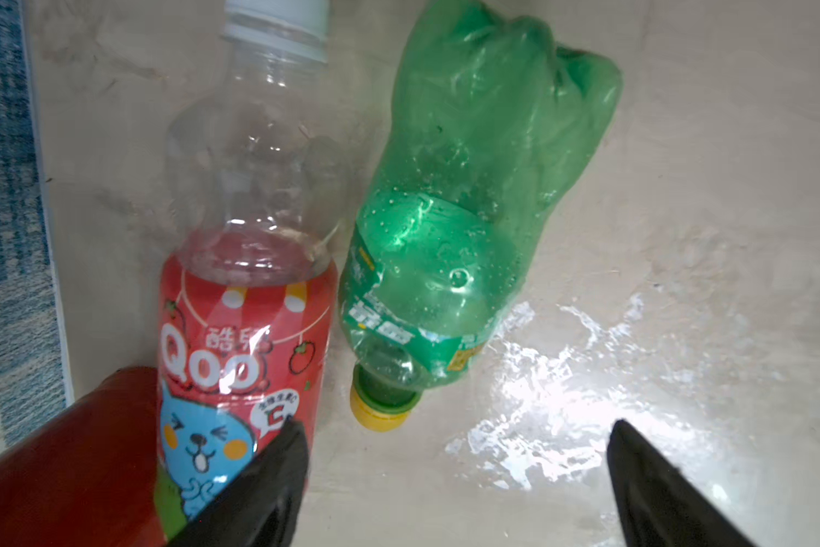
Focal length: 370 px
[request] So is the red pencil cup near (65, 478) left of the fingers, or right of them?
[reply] The red pencil cup near (65, 478) lies to the gripper's left.
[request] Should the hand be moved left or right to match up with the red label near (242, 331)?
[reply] Horizontally, the red label near (242, 331) is offset from the gripper to the left.
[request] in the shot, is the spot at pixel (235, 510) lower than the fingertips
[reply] Yes.
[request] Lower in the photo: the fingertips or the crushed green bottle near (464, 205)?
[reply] In the photo, the fingertips appear lower than the crushed green bottle near (464, 205).
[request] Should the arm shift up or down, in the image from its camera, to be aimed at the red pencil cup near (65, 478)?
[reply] To point straight at the red pencil cup near (65, 478), the robot's hand shifts in its camera picture down.
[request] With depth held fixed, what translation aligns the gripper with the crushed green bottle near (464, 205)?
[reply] The in-plane displacement between the gripper axis and the crushed green bottle near (464, 205) amounts to 0.1 centimetres right and 4.7 centimetres up.
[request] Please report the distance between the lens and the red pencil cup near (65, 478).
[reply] Looking through the camera, the red pencil cup near (65, 478) is about 14.8 centimetres away.
